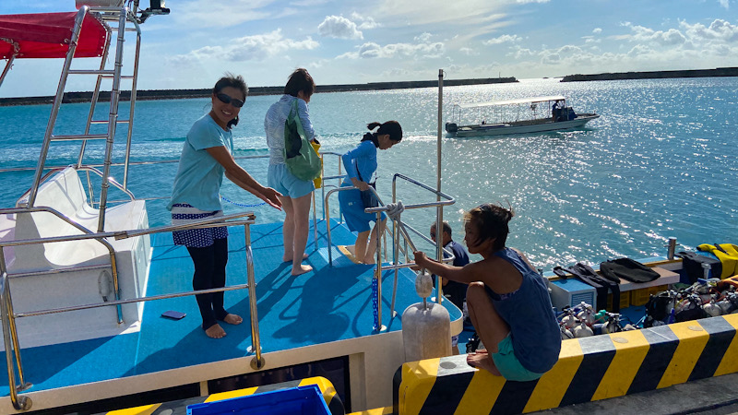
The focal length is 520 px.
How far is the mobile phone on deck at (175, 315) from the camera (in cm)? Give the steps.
Edge pixels: (162, 313), (184, 317)
Physical size ≈ 18.0 cm
Apparent size = √((184 − 162)² + (317 − 313)²) = 22 px
Depth = focal length × physical size ÷ apparent size = 520 × 18.0 ÷ 22 = 425.5 cm
